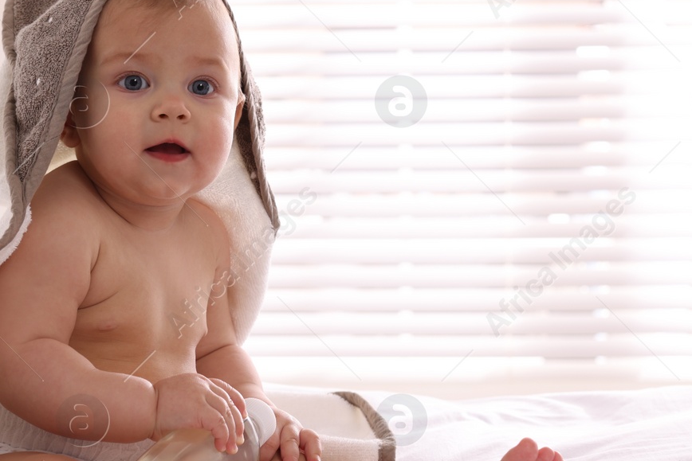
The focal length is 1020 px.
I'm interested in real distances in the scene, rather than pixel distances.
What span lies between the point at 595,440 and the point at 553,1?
1891mm

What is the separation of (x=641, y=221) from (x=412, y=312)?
62cm

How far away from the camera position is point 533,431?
114 cm

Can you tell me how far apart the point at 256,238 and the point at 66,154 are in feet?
0.76

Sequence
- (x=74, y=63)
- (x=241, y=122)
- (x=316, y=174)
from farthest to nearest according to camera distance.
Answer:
(x=316, y=174) > (x=241, y=122) > (x=74, y=63)

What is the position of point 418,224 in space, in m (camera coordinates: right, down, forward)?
(0.18, -0.02, 2.64)

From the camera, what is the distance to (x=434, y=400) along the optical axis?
1.33 m

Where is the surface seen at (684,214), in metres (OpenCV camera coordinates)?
(0.86, -0.04, 2.69)

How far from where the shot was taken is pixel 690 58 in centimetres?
272

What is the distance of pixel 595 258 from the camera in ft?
8.67

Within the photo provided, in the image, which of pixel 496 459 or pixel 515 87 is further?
pixel 515 87

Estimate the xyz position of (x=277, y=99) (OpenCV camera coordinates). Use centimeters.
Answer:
(-18, -34, 264)

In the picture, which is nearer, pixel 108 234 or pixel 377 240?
pixel 108 234

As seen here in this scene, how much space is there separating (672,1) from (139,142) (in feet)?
6.97

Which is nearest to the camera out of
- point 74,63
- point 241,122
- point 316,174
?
point 74,63

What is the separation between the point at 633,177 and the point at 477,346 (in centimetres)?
59

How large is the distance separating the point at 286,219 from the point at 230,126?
157 cm

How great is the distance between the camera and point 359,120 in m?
2.64

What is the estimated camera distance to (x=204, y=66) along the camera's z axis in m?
0.95

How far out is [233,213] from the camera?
1.15 metres

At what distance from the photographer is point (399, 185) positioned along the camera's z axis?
8.62 feet

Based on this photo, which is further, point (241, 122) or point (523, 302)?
point (523, 302)

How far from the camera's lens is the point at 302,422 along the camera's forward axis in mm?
1101
